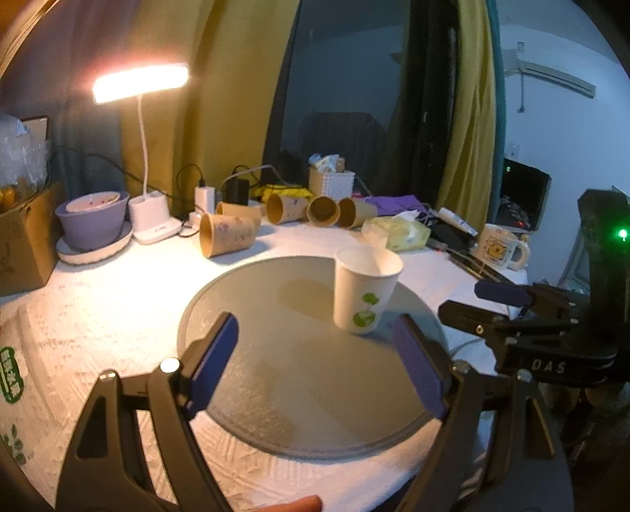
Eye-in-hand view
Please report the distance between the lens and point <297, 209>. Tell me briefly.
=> From the lens, point <297, 209> is about 54.2 centimetres away.
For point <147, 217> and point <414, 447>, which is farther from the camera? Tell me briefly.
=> Comparing point <147, 217> with point <414, 447>, the object at greater depth is point <147, 217>.
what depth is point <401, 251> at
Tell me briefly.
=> The z-distance from the camera to point <401, 251> is 47.2 centimetres.
